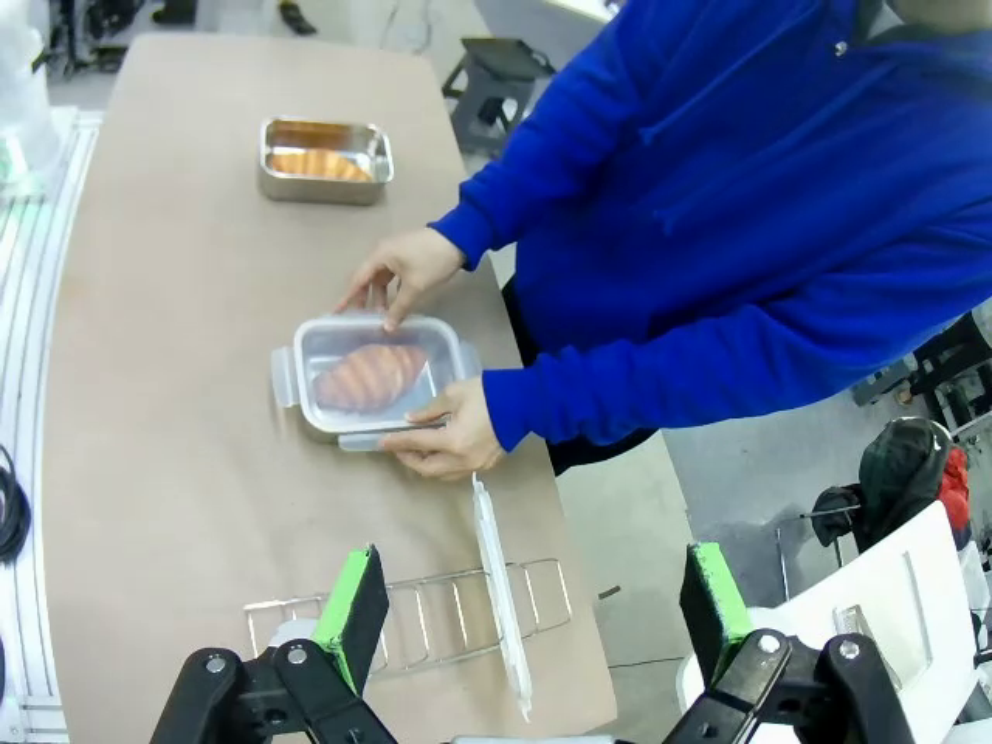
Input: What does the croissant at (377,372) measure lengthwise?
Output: approximately 0.117 m
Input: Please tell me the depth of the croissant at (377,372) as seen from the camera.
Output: approximately 0.614 m
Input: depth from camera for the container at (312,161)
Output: approximately 0.718 m
